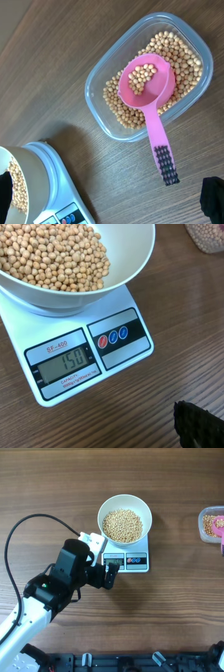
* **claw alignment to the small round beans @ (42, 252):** 3.9 cm to the left and 6.0 cm up
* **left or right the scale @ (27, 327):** Left
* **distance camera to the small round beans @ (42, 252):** 19.3 cm
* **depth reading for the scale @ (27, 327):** 21.1 cm
